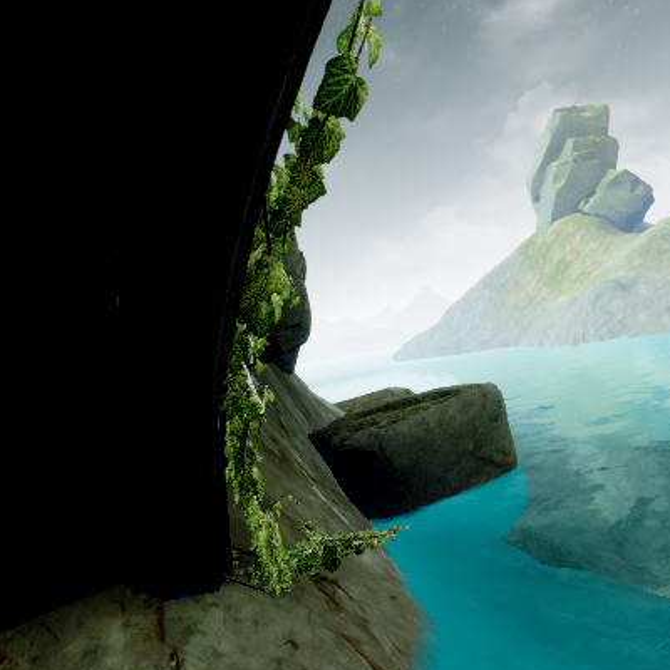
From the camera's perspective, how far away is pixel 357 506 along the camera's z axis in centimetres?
774

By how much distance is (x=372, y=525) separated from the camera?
756cm

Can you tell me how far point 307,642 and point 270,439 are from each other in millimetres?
3218

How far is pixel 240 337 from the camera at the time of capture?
3.20 m

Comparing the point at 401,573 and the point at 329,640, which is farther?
the point at 401,573

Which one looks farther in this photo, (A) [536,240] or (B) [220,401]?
(A) [536,240]

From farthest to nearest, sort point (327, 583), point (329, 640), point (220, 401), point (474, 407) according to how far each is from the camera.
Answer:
point (474, 407), point (327, 583), point (329, 640), point (220, 401)

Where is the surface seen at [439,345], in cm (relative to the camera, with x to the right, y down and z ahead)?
(1185, 142, 6155)

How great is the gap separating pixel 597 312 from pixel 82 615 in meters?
38.7

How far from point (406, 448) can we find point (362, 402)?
6.13m

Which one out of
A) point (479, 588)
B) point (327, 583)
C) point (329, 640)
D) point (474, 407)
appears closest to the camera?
point (329, 640)

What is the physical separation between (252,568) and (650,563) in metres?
22.7

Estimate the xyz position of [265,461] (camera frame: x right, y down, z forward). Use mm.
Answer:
(-829, 1508, 6272)

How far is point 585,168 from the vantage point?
6136cm

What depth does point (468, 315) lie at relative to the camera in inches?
2427

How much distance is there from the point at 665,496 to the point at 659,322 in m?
13.9

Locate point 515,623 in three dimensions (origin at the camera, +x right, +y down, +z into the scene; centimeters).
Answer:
(230, 373, 689)

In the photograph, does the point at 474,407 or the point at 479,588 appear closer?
the point at 479,588

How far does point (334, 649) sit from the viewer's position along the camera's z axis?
3.90 meters

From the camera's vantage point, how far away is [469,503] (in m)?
8.46

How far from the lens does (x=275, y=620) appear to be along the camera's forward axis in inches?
156

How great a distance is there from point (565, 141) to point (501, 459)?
64871 millimetres

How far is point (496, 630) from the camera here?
18.8 feet
